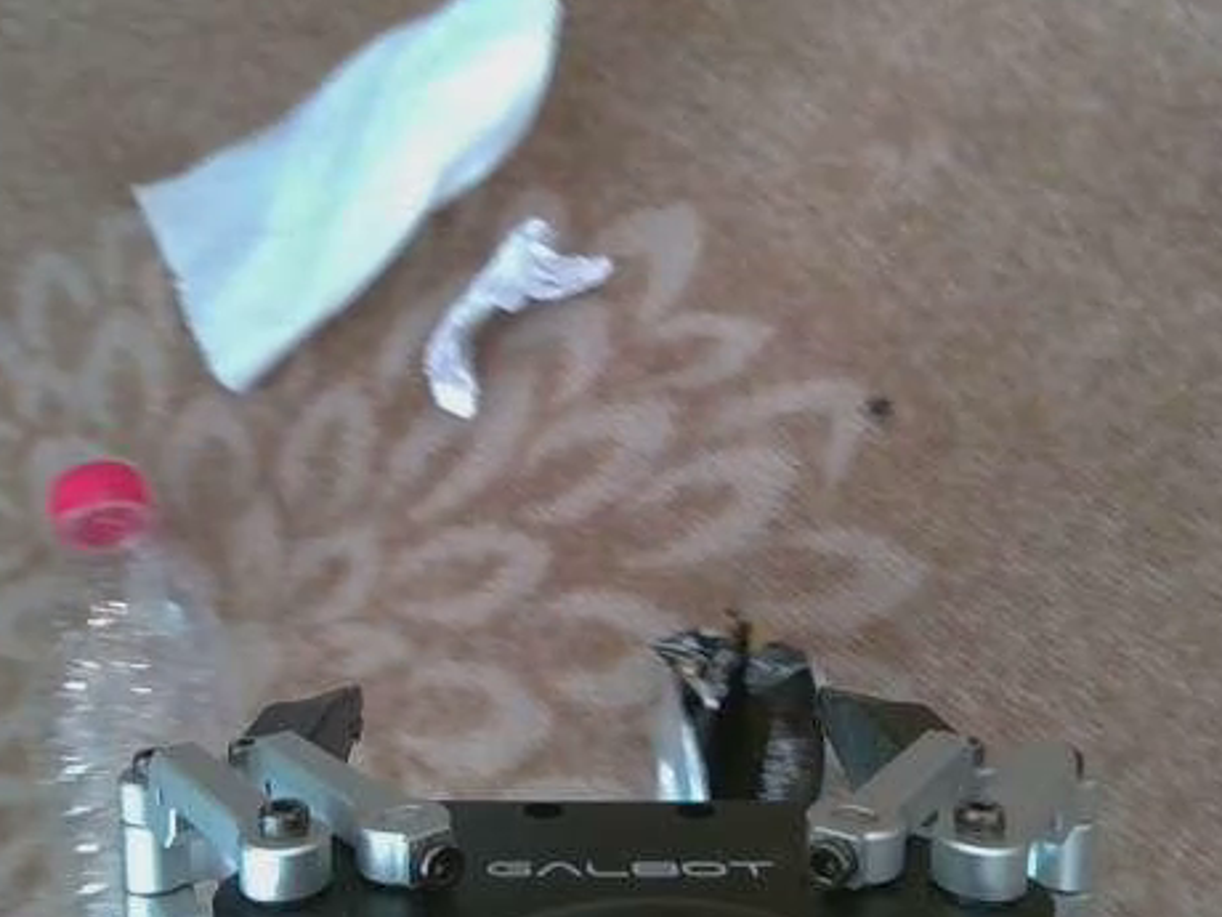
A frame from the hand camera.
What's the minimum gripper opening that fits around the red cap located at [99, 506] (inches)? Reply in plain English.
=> Side to side, the width of the red cap located at [99, 506] is about 1.3 inches.
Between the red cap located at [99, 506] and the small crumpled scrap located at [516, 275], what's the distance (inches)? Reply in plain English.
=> The distance of the red cap located at [99, 506] from the small crumpled scrap located at [516, 275] is about 6.4 inches.
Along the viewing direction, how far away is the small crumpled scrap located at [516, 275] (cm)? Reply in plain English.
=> The camera sees the small crumpled scrap located at [516, 275] at a depth of 37.5 centimeters.
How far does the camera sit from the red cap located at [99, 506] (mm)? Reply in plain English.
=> The z-distance from the camera to the red cap located at [99, 506] is 338 millimeters.
